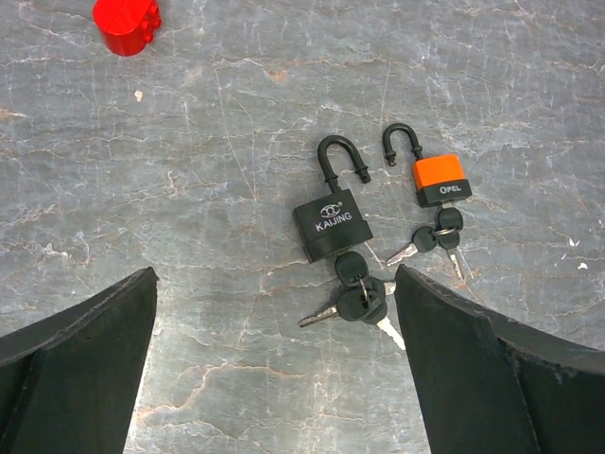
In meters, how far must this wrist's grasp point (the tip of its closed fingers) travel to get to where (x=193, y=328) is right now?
0.21

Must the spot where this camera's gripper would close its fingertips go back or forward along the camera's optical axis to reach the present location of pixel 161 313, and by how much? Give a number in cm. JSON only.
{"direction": "forward", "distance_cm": 17.6}

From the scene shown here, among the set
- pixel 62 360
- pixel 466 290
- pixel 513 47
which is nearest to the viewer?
pixel 62 360

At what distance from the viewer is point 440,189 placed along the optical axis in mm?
369

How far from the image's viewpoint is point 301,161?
37.1 centimetres

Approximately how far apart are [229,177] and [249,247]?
64 millimetres

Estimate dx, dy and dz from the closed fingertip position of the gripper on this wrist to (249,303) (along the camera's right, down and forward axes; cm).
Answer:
(-3.6, 4.5, 19.2)

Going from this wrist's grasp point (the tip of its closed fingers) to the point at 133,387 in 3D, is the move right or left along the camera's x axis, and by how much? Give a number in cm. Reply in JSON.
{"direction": "left", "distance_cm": 4.2}

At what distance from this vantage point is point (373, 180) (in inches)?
15.07

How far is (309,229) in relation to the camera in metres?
0.34

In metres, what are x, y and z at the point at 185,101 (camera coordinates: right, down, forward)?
(-0.104, -0.111, 0.357)

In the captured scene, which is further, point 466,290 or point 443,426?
point 466,290

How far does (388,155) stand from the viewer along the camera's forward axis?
1.249ft

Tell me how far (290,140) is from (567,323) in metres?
0.32

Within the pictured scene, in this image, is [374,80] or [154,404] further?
[374,80]

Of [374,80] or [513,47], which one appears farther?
[513,47]

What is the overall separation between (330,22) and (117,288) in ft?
1.20

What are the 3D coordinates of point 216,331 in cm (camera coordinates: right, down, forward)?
(-7.1, 8.6, 33.2)

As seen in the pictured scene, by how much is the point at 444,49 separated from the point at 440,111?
6.8 centimetres

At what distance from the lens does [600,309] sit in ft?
1.35

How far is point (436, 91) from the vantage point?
0.41 metres

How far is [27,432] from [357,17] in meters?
0.43

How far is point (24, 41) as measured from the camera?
0.34 meters

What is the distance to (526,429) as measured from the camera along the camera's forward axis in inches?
2.87

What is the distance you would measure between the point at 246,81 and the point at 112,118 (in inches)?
4.81

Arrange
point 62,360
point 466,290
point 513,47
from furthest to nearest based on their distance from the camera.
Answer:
point 513,47
point 466,290
point 62,360

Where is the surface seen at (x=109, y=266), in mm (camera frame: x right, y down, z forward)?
(-156, 32, 322)
